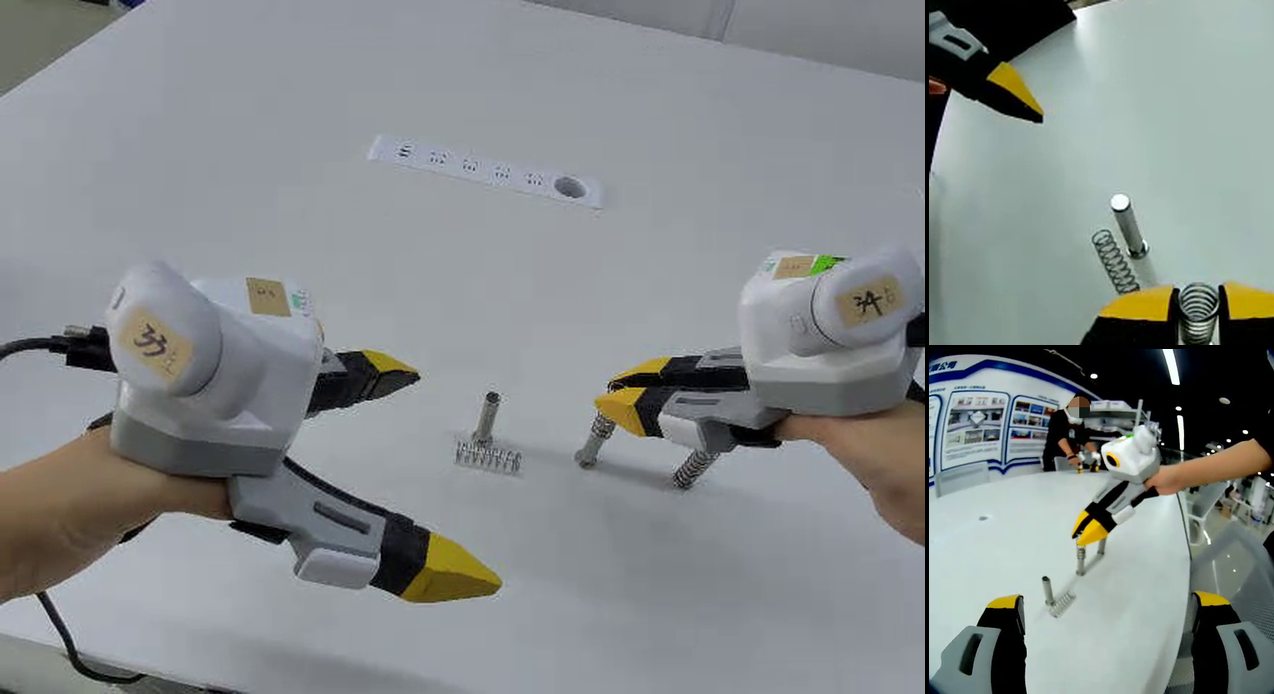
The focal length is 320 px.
Prompt: Which is nearer to the camera, would you say: the spot at (963, 56) or the loose spring seen at (1108, 263)?
Response: spot at (963, 56)

Prompt: Can you estimate how far the spot at (1053, 227) is from the bare pin seen at (1123, 224)? (in inches) Roughly is fine. Leave out the unit.
Response: 3

Prompt: closer to camera: the spot at (1133, 239) or the spot at (1053, 227)?
Response: spot at (1133, 239)

Prompt: I'd like the distance from the camera to the spot at (1065, 46). (in inches) Roughly is fine. Leave out the unit.
Response: 21

